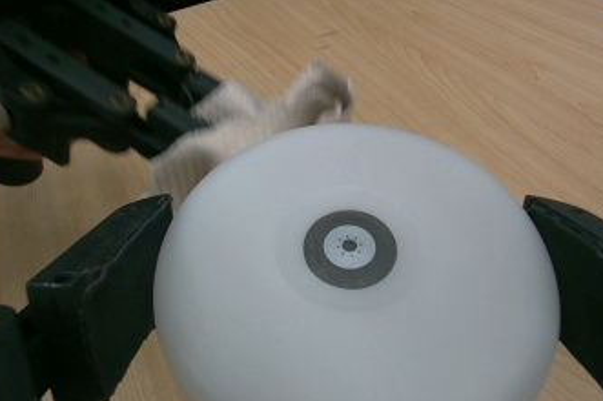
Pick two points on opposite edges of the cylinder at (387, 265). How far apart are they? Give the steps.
True span ≈ 7.5 cm
Edge pixels: (157, 265), (551, 265)
Span in pixels = 551 − 157 = 394 px
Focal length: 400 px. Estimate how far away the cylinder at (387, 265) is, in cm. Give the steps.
Depth = focal length × true span ÷ span in pixels = 400 × 7.5 ÷ 394 = 7.6 cm
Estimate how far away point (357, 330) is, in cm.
6.3
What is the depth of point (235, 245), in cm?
7.4
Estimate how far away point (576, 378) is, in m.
0.17
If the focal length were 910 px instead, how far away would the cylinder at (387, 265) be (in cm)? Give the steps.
Depth = focal length × true span ÷ span in pixels = 910 × 7.5 ÷ 394 = 17.3 cm
